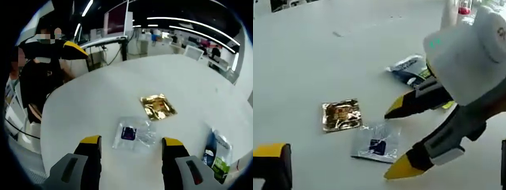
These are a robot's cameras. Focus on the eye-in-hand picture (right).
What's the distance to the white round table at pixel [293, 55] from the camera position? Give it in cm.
43.0 cm

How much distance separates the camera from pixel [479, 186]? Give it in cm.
18.3 cm

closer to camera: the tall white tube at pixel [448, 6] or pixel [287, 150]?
pixel [287, 150]

